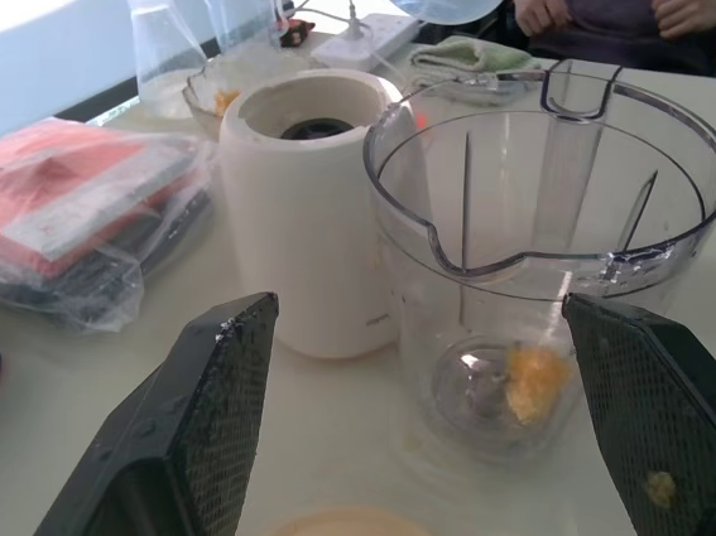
> What's the depth of pixel [229, 367] in this frame in inches? Digits only.
2.8
> From the viewpoint of this shot, is pixel [585, 146] under 4 inches away?
No
> What's the length of the vector from pixel [548, 213] to pixel [229, 367] in inches? Digits only.
8.8
> Tell me the distance between pixel [585, 146] and pixel [279, 141]. Measure in inches. Digits only.
5.9
> Give an estimate of the distance between pixel [602, 97] and pixel [643, 322]. Measure in inches. Digits only.
7.0
> Depth estimate for pixel [548, 213], please. Measure in inches. Digits only.
10.2
> Could you estimate how far pixel [279, 141] is from the camera in inches? Digits only.
10.1
